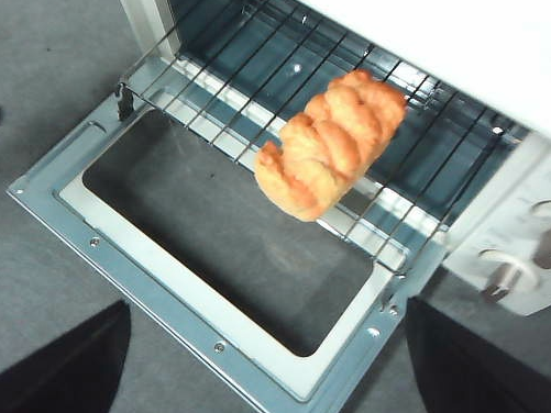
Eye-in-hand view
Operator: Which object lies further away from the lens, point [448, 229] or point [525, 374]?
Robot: Looks like point [448, 229].
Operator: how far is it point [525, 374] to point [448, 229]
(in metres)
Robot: Estimated: 0.251 metres.
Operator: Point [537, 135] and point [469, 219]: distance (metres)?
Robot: It comes to 0.095 metres.
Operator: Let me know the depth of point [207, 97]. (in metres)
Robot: Depth: 0.420 metres.
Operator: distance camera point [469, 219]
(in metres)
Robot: I'd say 0.298 metres.
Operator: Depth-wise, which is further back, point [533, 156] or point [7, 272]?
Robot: I think point [7, 272].
